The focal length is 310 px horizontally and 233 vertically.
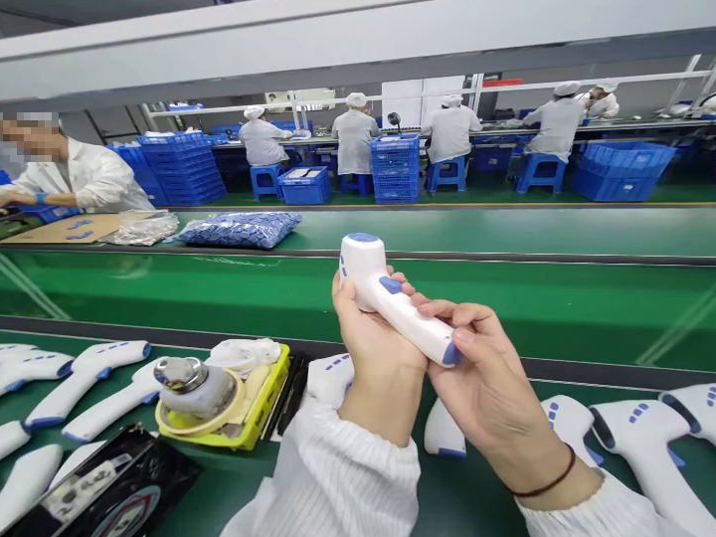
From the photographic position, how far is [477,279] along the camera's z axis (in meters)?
0.821

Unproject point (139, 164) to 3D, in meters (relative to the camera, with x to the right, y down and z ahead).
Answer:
(-2.768, -1.756, 3.670)

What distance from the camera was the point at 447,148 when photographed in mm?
3273

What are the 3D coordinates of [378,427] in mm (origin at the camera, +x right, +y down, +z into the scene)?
(14, 144, 224)

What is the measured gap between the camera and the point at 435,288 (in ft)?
2.819

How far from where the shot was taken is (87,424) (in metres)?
0.378

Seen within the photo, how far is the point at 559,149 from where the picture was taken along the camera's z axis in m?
3.154

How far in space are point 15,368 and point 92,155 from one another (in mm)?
1295

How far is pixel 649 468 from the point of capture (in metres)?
0.314

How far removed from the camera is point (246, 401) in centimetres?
35.9

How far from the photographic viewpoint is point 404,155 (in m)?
3.009

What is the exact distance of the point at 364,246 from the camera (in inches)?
10.31

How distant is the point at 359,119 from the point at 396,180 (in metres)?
0.961

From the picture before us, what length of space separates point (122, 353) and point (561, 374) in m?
0.628

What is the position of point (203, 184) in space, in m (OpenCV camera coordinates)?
(-2.091, -1.521, 3.980)

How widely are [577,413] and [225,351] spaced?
1.386 feet
